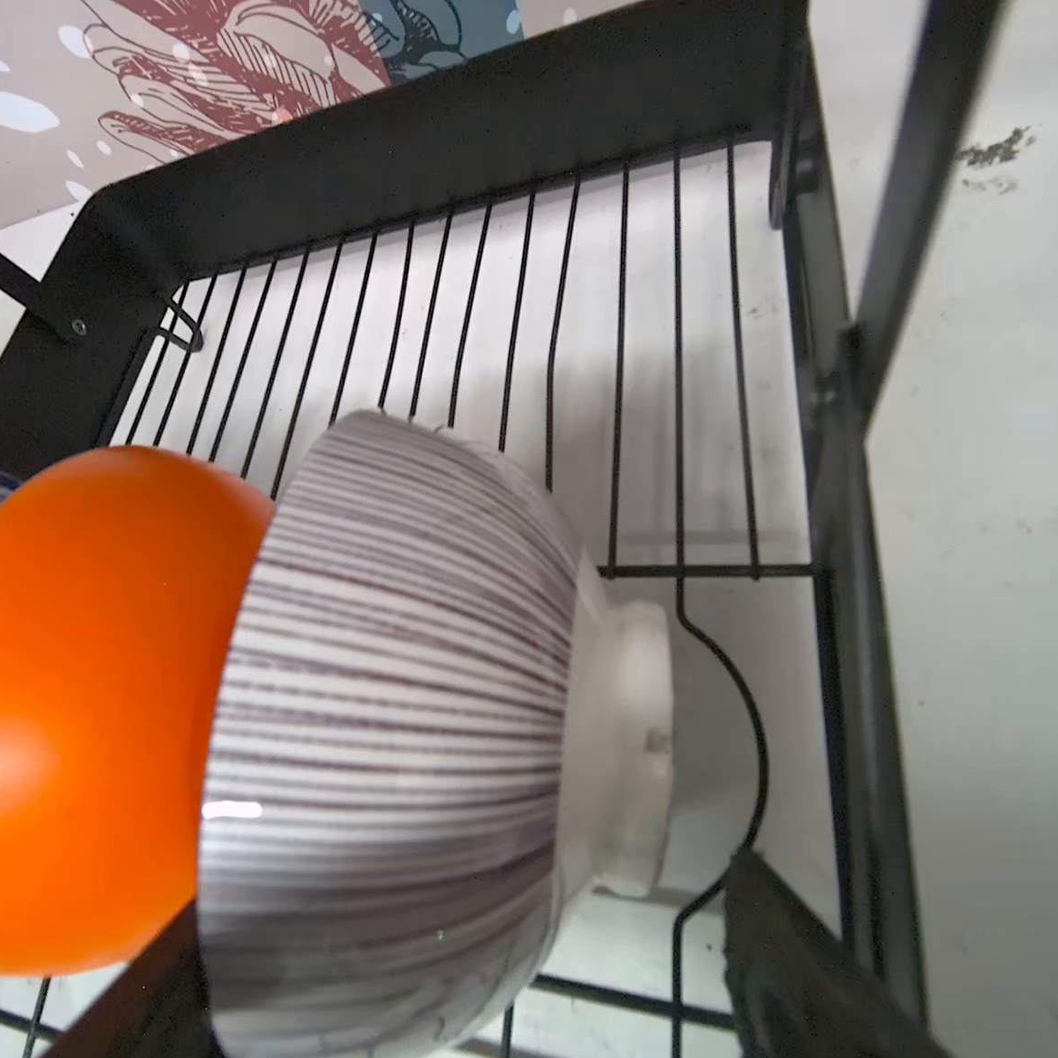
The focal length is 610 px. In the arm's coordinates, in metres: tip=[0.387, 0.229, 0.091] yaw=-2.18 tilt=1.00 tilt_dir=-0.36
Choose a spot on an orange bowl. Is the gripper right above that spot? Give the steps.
Orange bowl: at (65, 655)
Spot straight below the gripper: (489, 883)
Offset right in the picture: about -0.066 m
Offset up in the picture: about 0.033 m
Picture right, in the arm's axes = (cos(yaw), sin(yaw)) = (cos(-2.18), sin(-2.18)) = (-0.572, -0.820)
Picture up, in the arm's axes = (-sin(yaw), cos(yaw)) = (0.820, -0.572)
Move = offset right * picture right + offset up * picture up = -0.066 * (-0.572, -0.820) + 0.033 * (0.820, -0.572) = (0.065, 0.035) m
Target = tip + move = (0.387, 0.229) + (0.065, 0.035) = (0.452, 0.264) m
Length of the move = sqrt(0.065^2 + 0.035^2) = 0.074 m
Lined up (within 0.02 m)? 0.074 >= 0.02, so no
